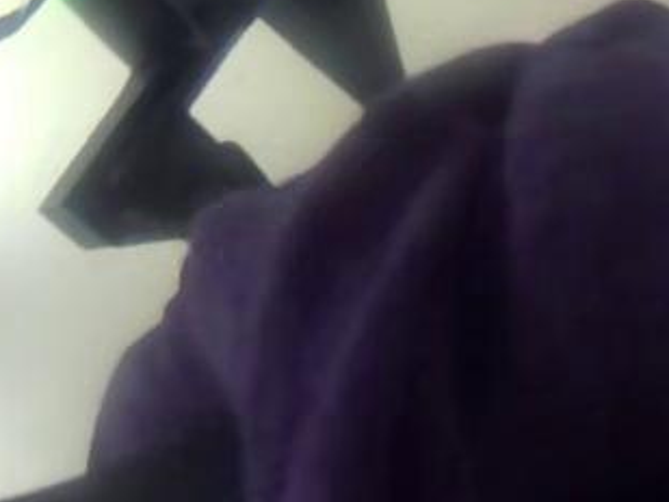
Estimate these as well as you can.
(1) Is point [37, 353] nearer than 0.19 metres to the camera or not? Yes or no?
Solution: No.
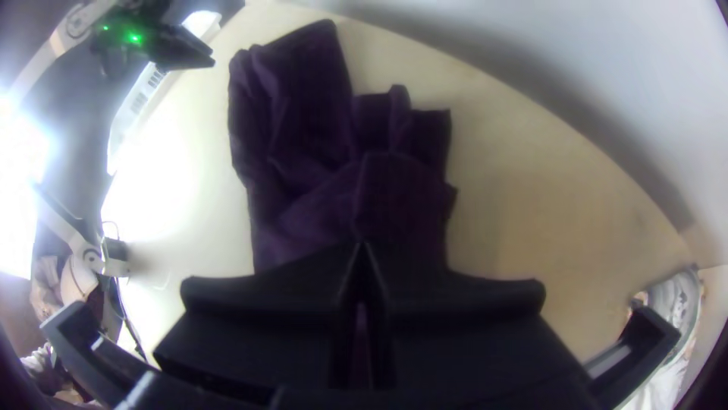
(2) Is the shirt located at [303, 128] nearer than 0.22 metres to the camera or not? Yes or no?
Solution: No.
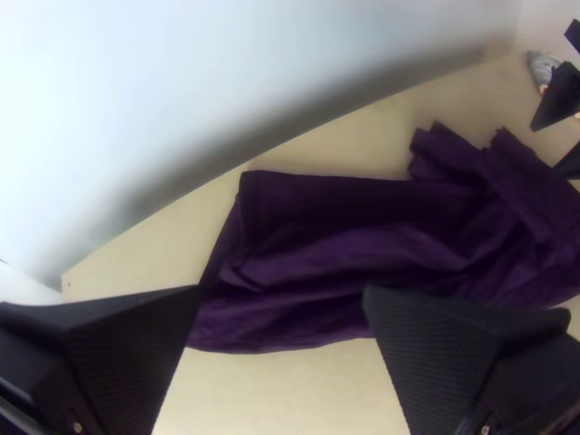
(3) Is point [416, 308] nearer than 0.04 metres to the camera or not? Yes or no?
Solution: No.
